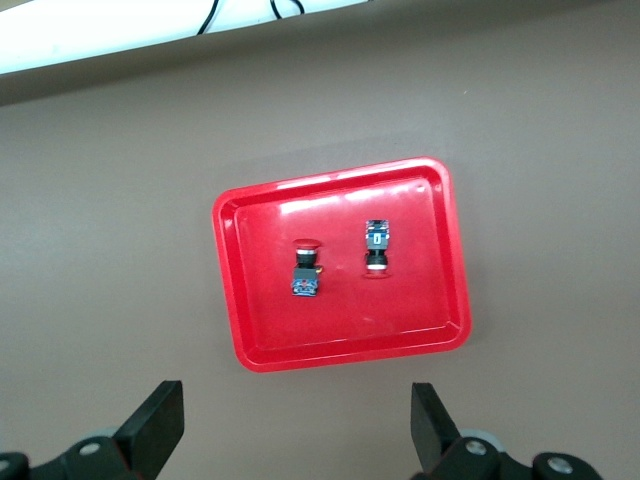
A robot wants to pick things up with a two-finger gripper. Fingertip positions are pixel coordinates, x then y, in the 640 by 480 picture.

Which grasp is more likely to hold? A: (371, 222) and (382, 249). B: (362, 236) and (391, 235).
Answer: B

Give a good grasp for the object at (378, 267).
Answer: [[358, 250], [394, 250]]

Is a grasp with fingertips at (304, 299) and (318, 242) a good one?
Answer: Yes

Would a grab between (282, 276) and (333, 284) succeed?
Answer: Yes

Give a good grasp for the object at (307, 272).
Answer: [[290, 267], [328, 272]]

